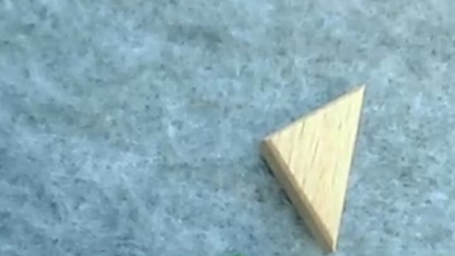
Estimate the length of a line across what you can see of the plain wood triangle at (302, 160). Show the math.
Actual size ≈ 2.4 cm
Edges: (261, 153), (350, 169)
Size in pixels = sqrt((350 - 261)^2 + (169 - 153)^2) = 90 px
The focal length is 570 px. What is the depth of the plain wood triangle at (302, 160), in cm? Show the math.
Depth = focal length * actual size / size in pixels = 570 * 2.4 / 90 = 15.2 cm
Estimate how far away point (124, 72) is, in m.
0.15
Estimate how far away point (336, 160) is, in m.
0.15
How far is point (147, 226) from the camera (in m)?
0.15
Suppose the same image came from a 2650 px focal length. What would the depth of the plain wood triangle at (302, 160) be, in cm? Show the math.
Depth = focal length * actual size / size in pixels = 2650 * 2.4 / 90 = 70.7 cm
